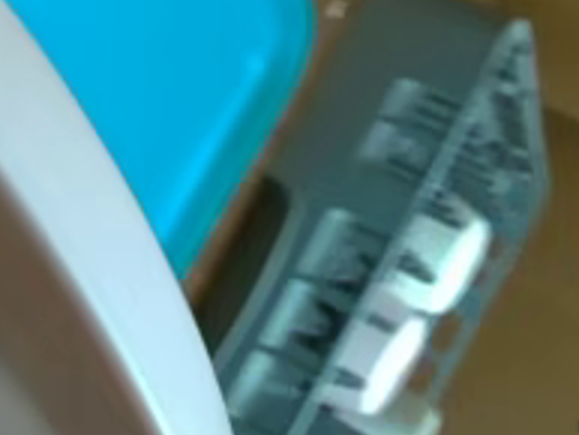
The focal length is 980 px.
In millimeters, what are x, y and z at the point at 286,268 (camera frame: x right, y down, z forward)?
(-3, 34, 639)

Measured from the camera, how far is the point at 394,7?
649 millimetres

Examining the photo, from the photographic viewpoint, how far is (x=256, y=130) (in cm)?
57.0

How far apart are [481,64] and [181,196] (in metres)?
0.216

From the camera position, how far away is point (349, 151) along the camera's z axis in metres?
0.641

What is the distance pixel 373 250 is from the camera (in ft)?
2.082

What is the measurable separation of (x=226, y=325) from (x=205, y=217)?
10.5 cm

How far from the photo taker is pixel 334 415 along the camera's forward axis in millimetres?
820

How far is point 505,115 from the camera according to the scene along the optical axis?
2.813 ft

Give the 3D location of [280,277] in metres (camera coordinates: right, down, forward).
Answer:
(-0.007, 0.040, 0.639)

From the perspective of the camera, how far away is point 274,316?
63.9 cm

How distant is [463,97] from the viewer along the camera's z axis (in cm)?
62.8

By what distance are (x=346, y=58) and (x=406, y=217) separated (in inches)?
4.48

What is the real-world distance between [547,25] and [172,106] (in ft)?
1.875

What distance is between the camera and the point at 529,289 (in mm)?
1184

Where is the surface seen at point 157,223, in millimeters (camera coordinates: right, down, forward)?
(-74, 4, 542)

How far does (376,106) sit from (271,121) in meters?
0.096
